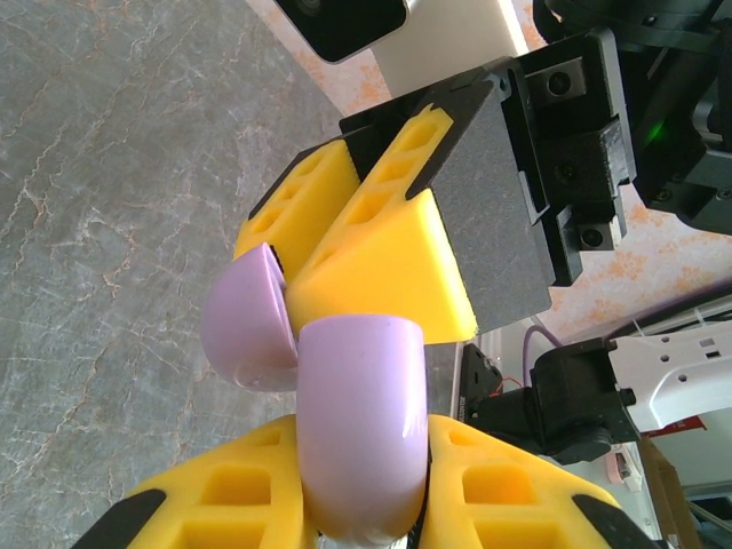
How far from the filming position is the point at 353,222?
0.099 meters

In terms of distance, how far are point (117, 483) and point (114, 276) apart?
10.6 cm

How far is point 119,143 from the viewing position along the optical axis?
0.285 m

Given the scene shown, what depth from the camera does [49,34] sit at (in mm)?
280

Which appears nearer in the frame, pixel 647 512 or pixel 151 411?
pixel 151 411

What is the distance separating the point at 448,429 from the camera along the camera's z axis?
7.9 centimetres

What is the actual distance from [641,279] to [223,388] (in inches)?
25.59

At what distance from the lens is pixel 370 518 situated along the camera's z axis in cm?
6.0

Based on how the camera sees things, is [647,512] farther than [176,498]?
Yes

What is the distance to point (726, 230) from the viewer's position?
0.190 metres

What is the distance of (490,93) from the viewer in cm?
10.1

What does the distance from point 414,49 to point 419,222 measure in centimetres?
8.9

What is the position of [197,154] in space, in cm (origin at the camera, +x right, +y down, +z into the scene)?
(-12.1, -8.9, 33.1)

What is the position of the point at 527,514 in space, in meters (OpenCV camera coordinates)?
(0.021, 0.031, 0.057)

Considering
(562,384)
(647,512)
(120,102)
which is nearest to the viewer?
(120,102)

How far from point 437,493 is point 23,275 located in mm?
230

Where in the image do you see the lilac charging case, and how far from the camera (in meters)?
(360, 435), 0.060 meters

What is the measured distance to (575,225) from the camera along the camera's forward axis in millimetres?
135
